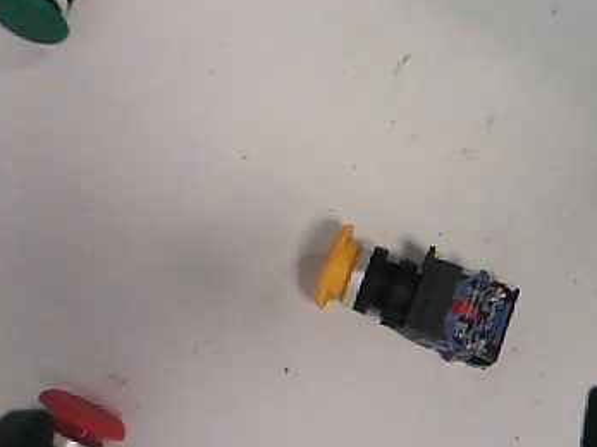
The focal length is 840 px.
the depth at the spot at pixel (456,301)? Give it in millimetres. 332 millimetres
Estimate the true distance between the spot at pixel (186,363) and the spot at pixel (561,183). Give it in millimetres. 182 millimetres
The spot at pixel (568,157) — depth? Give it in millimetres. 375 millimetres
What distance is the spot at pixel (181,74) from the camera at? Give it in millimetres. 404 millimetres
